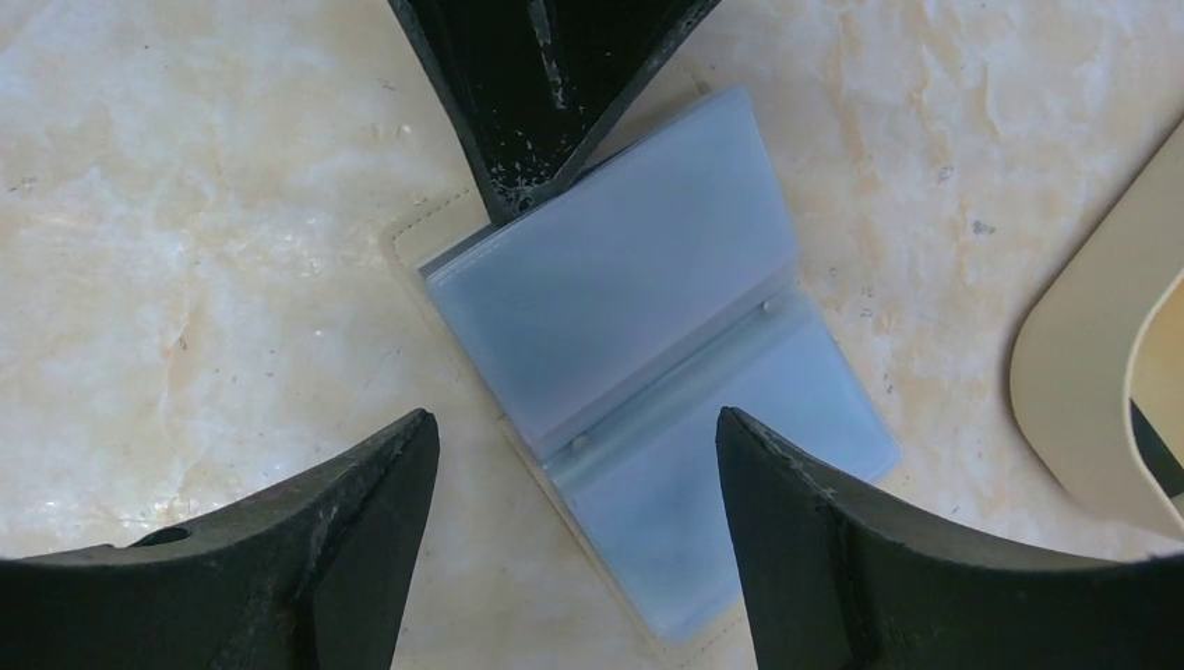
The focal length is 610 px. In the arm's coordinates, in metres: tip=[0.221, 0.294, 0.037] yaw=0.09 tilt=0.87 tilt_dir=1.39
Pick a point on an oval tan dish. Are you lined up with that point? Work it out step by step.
Oval tan dish: pixel (1099, 342)
Going straight down, the gripper lands at: (567, 417)
Gap right in the image ≈ 0.165 m
Gap up in the image ≈ 0.019 m
Image right, in the arm's axes = (cos(yaw), sin(yaw)) = (cos(0.09), sin(0.09)) = (0.996, 0.090)
Image up, in the arm's axes = (-sin(yaw), cos(yaw)) = (-0.090, 0.996)
Move = gap right × image right + gap up × image up = 0.165 × (0.996, 0.090) + 0.019 × (-0.090, 0.996) = (0.163, 0.034) m
Target = tip + move = (0.221, 0.294) + (0.163, 0.034) = (0.384, 0.328) m
Length of the move = √(0.163² + 0.034²) = 0.167 m
Lined up (within 0.02 m)? 0.167 ≥ 0.02, so no
